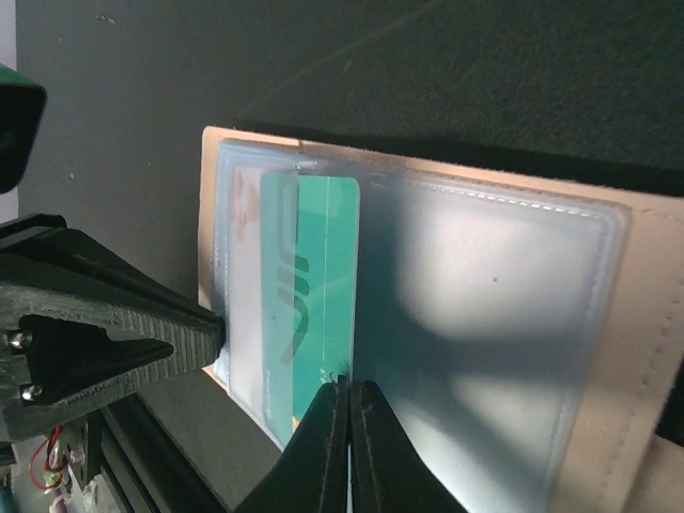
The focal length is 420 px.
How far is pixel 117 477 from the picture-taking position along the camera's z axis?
0.28 meters

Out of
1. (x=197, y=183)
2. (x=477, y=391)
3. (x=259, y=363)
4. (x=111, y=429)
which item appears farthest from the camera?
(x=111, y=429)

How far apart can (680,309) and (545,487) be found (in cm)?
4.4

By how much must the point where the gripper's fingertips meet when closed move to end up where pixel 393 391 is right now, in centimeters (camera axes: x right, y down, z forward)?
(1.2, 0.2, 1.4)

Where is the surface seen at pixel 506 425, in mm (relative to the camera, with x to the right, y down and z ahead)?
(36, 36, 89)

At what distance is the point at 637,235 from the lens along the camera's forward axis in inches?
2.79

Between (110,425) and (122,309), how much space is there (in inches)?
7.66

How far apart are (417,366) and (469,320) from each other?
0.02 meters

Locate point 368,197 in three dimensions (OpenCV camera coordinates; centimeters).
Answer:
(0.8, -1.6, 11.1)

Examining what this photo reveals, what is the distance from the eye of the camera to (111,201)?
0.27 metres

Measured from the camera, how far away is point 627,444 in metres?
0.07

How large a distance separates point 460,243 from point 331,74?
67 mm

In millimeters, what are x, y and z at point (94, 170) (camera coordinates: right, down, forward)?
(-172, -62, 294)

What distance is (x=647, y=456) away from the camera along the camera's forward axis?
0.07 m

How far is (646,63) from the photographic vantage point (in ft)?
0.24

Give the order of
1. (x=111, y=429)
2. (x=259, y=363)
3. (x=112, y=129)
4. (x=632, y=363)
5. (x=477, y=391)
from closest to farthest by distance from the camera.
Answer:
1. (x=632, y=363)
2. (x=477, y=391)
3. (x=259, y=363)
4. (x=112, y=129)
5. (x=111, y=429)

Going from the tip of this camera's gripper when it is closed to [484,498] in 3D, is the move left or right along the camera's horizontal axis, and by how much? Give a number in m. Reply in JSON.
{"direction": "right", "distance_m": 0.030}

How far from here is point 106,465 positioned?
0.30m

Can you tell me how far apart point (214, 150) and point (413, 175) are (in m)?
0.10

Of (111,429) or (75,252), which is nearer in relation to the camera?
(75,252)

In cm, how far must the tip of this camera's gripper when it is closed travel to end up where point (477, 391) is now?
2.9

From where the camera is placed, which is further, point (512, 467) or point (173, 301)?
point (173, 301)

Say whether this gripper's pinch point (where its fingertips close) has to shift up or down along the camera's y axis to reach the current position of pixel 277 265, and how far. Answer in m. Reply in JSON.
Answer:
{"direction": "up", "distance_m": 0.031}

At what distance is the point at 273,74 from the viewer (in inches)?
5.72

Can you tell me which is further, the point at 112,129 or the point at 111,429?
the point at 111,429

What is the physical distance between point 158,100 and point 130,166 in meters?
0.05

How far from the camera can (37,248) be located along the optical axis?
0.16 meters
